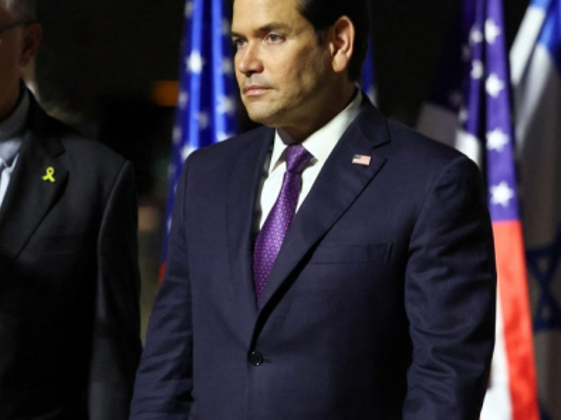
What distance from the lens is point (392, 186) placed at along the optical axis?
4.25 m

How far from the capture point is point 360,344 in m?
4.14

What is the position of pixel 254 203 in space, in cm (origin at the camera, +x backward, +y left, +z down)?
(-445, 5, -1)

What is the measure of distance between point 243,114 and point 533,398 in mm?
14854

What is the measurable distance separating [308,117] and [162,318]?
1.65 feet

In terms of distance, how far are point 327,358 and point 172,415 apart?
0.50 meters

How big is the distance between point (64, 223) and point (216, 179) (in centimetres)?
64

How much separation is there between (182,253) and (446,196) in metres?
0.66

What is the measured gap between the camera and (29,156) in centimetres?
524

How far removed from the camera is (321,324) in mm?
4152

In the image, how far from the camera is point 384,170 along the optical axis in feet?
14.1

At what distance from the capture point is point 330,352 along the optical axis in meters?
4.15

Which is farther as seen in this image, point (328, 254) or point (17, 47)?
point (17, 47)

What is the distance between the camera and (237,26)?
14.5 feet

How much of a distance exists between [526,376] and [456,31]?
1340mm

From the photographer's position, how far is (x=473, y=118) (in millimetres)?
7795

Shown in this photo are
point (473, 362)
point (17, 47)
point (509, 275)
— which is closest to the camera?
point (473, 362)

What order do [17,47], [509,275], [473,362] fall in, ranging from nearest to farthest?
1. [473,362]
2. [17,47]
3. [509,275]

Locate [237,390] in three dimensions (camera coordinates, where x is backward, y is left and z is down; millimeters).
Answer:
(-4282, 73, 309)

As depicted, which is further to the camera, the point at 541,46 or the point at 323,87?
the point at 541,46

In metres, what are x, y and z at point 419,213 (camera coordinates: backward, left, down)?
(-4.16, -0.23, 0.01)

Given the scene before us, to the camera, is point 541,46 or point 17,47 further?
point 541,46

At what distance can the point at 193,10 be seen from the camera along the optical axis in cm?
866
